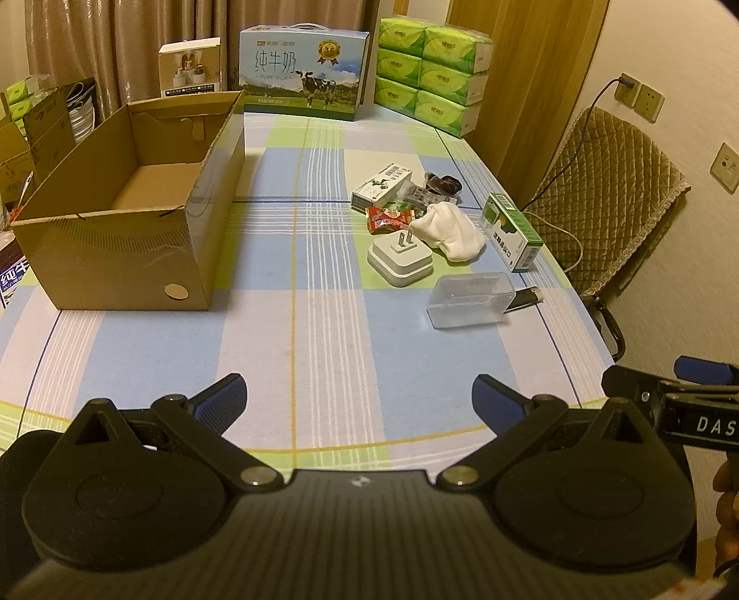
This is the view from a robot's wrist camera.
> At which pixel can you see a white cloth, and how far away, in centimetres? It may not be in the frame, in which case answer "not visible".
451,231, 42.6 cm
> Can you see the milk carton case? True or false?
True.
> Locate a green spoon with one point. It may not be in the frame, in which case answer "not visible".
not visible
> Looking at this photo, what's the depth of the white-green box at 381,185 (centimetres)? It may not be in the frame, in which case answer "not visible".
49.2 cm.
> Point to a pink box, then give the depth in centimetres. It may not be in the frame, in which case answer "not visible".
not visible
